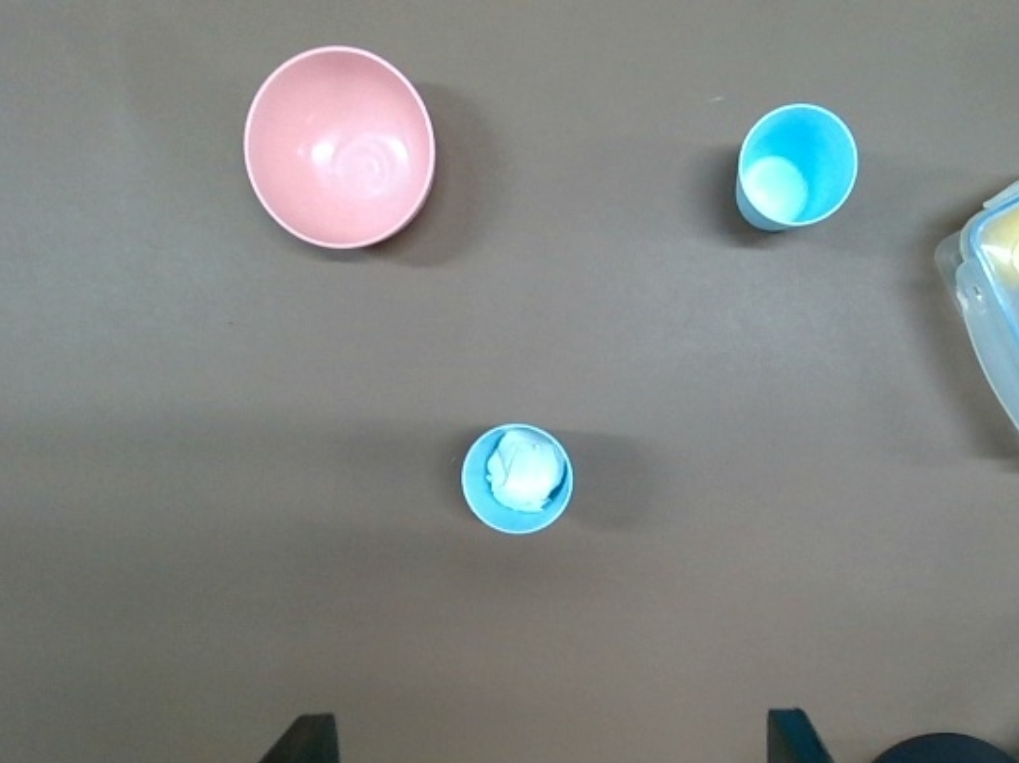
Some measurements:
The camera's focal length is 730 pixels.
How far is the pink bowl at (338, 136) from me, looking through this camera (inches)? 21.4 in
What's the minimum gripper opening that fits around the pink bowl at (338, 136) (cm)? 13.2 cm
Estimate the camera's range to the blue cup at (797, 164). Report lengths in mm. 536 mm
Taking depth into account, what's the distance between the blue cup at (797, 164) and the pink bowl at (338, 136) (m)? 0.343 m
